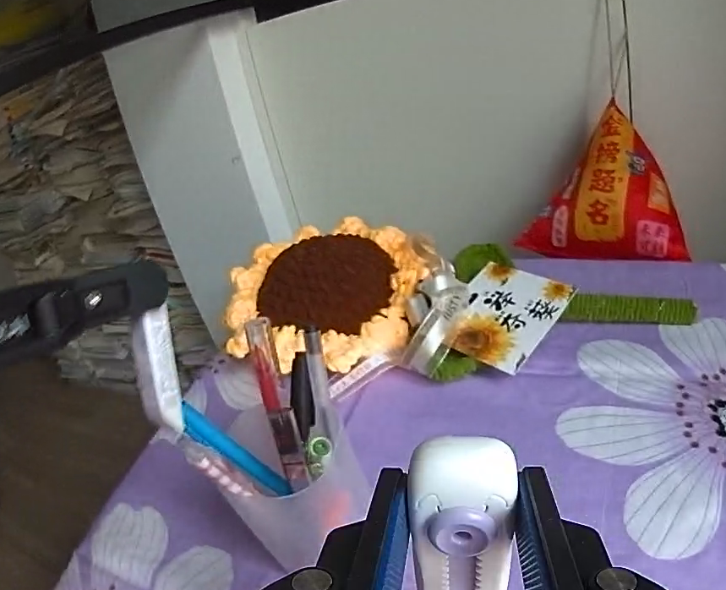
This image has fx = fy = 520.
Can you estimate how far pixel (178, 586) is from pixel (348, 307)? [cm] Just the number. 25.9
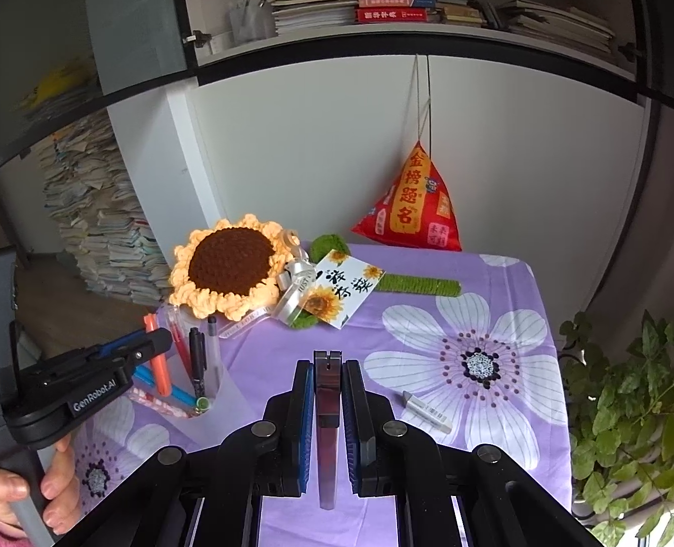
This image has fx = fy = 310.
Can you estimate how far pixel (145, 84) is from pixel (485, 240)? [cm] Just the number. 81.3
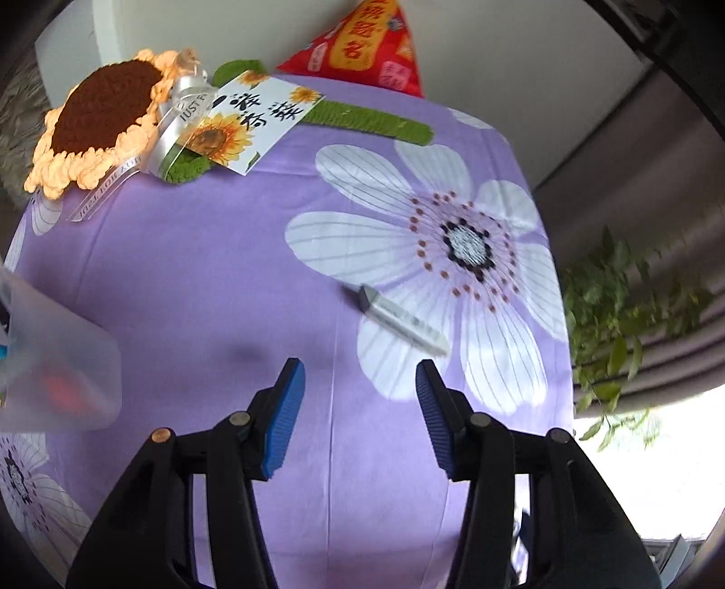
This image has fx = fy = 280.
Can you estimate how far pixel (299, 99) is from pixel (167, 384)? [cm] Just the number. 22.9
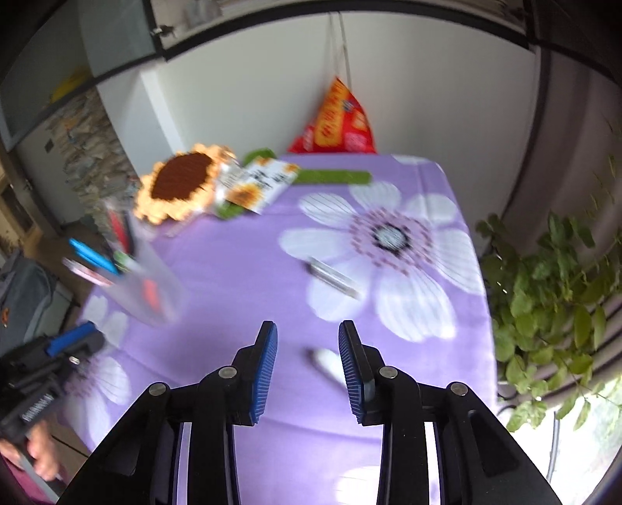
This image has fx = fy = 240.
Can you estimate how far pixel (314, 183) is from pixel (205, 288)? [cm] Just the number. 22.5
